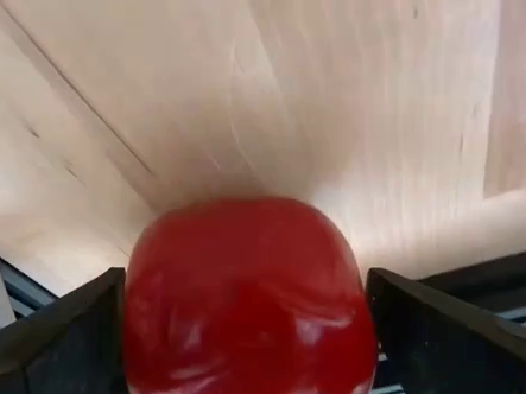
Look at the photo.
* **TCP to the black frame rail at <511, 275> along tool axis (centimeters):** 2.3
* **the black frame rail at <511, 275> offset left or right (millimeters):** right: 93
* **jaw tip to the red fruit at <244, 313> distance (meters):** 0.027
